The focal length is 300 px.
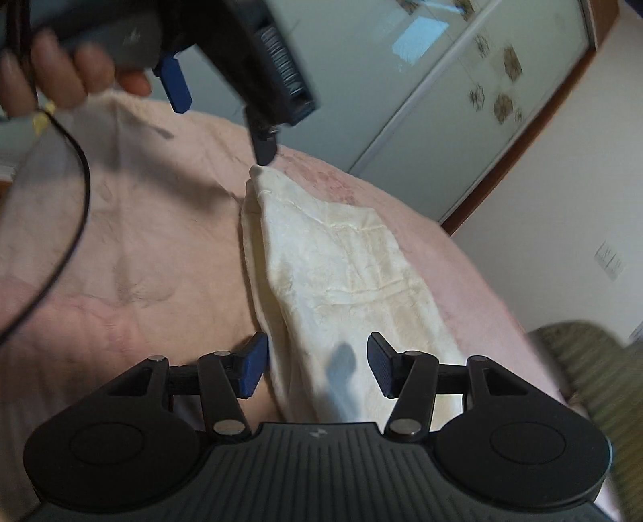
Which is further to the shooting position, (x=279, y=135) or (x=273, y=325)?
(x=279, y=135)

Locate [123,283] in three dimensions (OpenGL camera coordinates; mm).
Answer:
(-110, -6, -144)

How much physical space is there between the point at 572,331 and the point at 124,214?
161.3 cm

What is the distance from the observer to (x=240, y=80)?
0.14 metres

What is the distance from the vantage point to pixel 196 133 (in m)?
0.31

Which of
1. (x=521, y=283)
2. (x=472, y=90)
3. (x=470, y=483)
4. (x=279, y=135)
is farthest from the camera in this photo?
(x=521, y=283)

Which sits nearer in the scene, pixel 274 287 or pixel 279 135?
pixel 274 287

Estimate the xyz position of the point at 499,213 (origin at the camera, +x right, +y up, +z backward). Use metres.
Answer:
(0.997, 0.326, -1.433)

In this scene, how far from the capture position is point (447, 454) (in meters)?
0.05

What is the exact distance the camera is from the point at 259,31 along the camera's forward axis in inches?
4.38

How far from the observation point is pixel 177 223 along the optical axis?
0.20m

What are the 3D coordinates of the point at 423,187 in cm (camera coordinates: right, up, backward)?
(48.7, 39.9, -131.1)

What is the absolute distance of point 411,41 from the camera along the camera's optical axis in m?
0.70

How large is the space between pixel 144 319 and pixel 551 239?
1675mm

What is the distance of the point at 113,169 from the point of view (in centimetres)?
19.3

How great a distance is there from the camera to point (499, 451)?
4.4cm

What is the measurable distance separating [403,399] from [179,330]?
126 millimetres

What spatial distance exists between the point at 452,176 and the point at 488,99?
442mm

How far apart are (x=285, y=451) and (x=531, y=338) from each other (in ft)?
5.25

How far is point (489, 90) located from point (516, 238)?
0.78m

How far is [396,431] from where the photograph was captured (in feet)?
0.18

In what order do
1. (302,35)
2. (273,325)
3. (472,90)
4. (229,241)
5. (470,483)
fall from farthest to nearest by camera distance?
(472,90) > (302,35) > (229,241) > (273,325) > (470,483)

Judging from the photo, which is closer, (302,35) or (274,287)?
(274,287)
